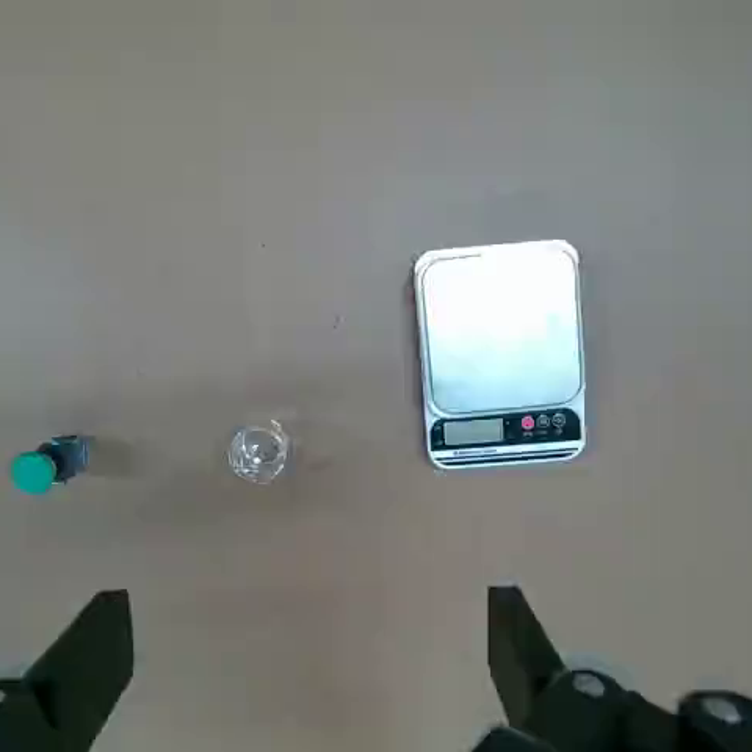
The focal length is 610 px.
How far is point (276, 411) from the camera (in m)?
0.590
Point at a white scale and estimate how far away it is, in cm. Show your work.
Location: (500, 329)
Endpoints: (495, 246), (510, 463)
Apparent size = sqrt((510 - 495)^2 + (463 - 246)^2) = 218 px
Physical size ≈ 20.1 cm
Depth = focal length * physical size / apparent size = 610 * 20.1 / 218 = 56.2 cm
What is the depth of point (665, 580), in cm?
59.3
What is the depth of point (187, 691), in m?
0.630
